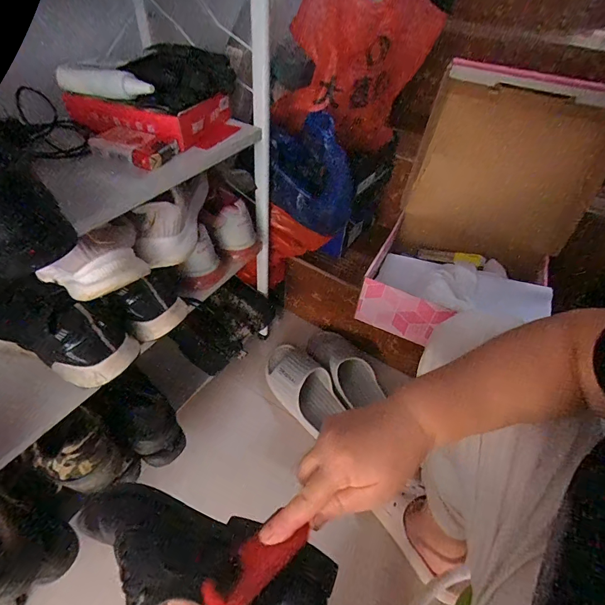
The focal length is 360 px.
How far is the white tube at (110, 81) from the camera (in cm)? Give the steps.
Endpoints: (55, 79), (154, 87)
Actual size ≈ 11.9 cm
Size in the image = √((154 - 55)² + (87 - 79)²) = 99 px
Distance from the camera = focal length · actual size / size in the image = 360 · 11.9 / 99 = 43.3 cm
